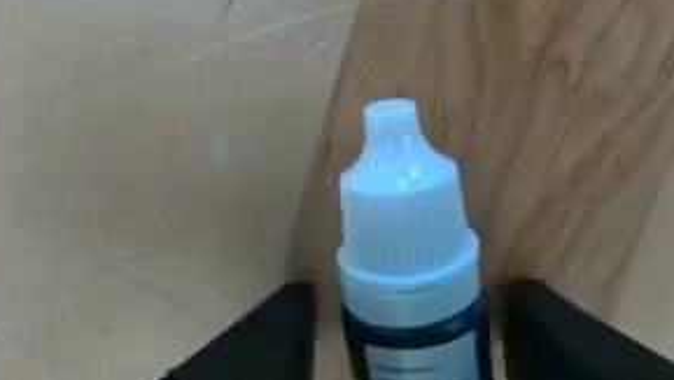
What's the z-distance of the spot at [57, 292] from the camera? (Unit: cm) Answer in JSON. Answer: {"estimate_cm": 9.8}
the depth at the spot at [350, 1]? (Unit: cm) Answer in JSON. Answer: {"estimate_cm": 8.2}
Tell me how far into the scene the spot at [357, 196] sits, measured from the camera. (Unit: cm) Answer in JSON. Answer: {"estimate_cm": 8.4}
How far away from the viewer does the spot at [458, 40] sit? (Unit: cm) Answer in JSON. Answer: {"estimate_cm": 8.3}
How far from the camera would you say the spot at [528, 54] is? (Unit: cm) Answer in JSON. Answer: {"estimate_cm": 8.3}
